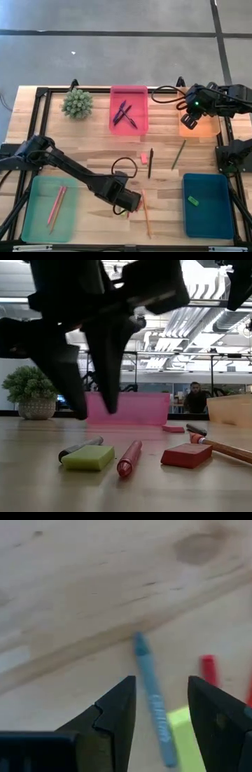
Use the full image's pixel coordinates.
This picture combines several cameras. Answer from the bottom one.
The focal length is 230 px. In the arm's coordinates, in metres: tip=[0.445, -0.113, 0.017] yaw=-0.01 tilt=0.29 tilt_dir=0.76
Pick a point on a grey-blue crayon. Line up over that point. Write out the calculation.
Grey-blue crayon: at (154, 698)
Going straight down, the gripper lands at: (153, 674)
Offset right in the picture: about 0.001 m
Offset up in the picture: about -0.015 m
Picture right, in the arm's axes = (cos(yaw), sin(yaw)) = (cos(-0.01), sin(-0.01)) = (1.000, -0.010)
Picture up, in the arm's axes = (-sin(yaw), cos(yaw)) = (0.010, 1.000)
Move = offset right * picture right + offset up * picture up = 0.001 * (1.000, -0.010) + (-0.015) * (0.010, 1.000) = (0.001, -0.015) m
Target = tip + move = (0.445, -0.113) + (0.001, -0.015) = (0.446, -0.128) m
Length of the move = sqrt(0.001^2 + (-0.015)^2) = 0.015 m
Lined up before the move (within 0.02 m)? 0.015 < 0.02, so yes
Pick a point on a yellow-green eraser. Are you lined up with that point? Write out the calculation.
Yellow-green eraser: at (183, 737)
Going straight down, the gripper lands at: (153, 674)
Offset right in the picture: about 0.020 m
Offset up in the picture: about -0.043 m
Picture right, in the arm's axes = (cos(yaw), sin(yaw)) = (cos(-0.01), sin(-0.01)) = (1.000, -0.010)
Picture up, in the arm's axes = (-sin(yaw), cos(yaw)) = (0.010, 1.000)
Move = offset right * picture right + offset up * picture up = 0.020 * (1.000, -0.010) + (-0.043) * (0.010, 1.000) = (0.020, -0.043) m
Target = tip + move = (0.445, -0.113) + (0.020, -0.043) = (0.465, -0.156) m
Length of the move = sqrt(0.020^2 + (-0.043)^2) = 0.047 m
Lined up (within 0.02 m)? 0.047 >= 0.02, so no
